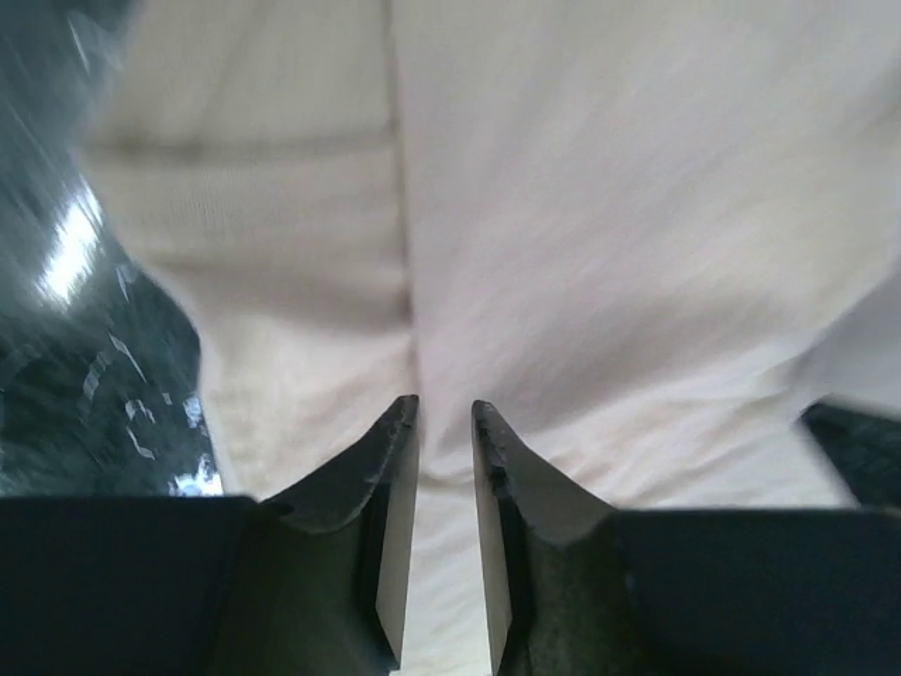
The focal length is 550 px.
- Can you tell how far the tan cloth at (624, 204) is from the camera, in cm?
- 19.2 cm
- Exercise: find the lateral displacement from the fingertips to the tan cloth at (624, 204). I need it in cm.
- right: 6.2 cm
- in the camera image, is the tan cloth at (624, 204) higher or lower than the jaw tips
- higher
